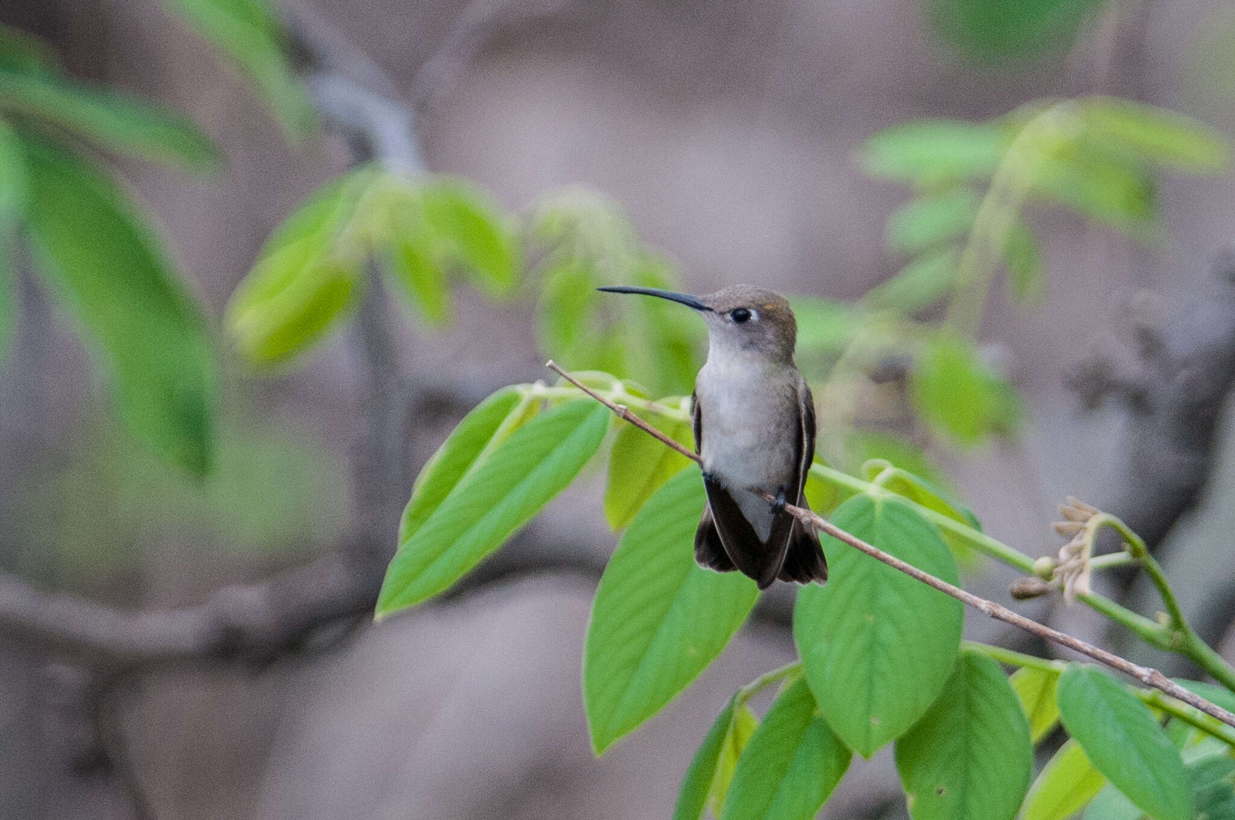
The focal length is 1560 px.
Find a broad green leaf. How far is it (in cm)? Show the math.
Position in the image: (125, 303)
Edges: (34, 140), (209, 466)
Apparent size = √((209 - 34)² + (466 - 140)²) = 370 px
Physical size ≈ 9.6 cm
Depth = focal length · physical size / apparent size = 1560 · 9.6 / 370 = 40.5 cm
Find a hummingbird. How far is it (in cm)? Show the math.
Position in the image: (752, 436)
Edges: (732, 288), (769, 584)
Apparent size = √((769 - 732)² + (584 - 288)²) = 298 px
Physical size ≈ 6.6 cm
Depth = focal length · physical size / apparent size = 1560 · 6.6 / 298 = 34.6 cm
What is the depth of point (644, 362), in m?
0.514
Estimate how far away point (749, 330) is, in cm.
35.9
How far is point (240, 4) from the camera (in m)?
0.447
